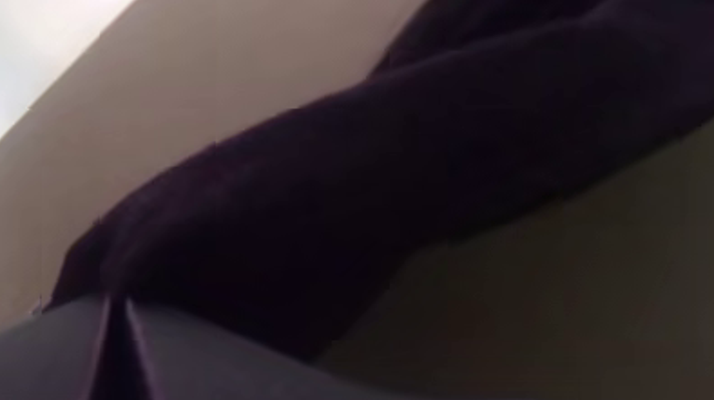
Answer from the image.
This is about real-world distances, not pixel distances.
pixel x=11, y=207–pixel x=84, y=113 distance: 12.2 centimeters.
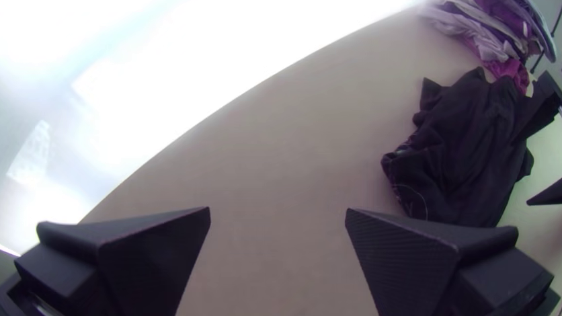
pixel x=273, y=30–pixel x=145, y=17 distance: 26.0 centimeters.
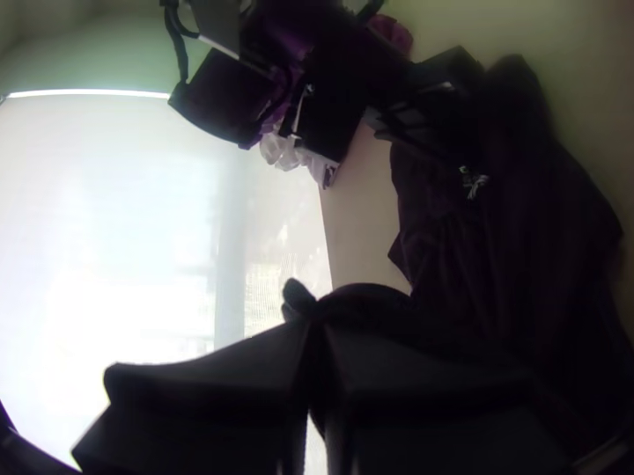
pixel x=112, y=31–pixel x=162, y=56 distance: 27.8 centimeters.
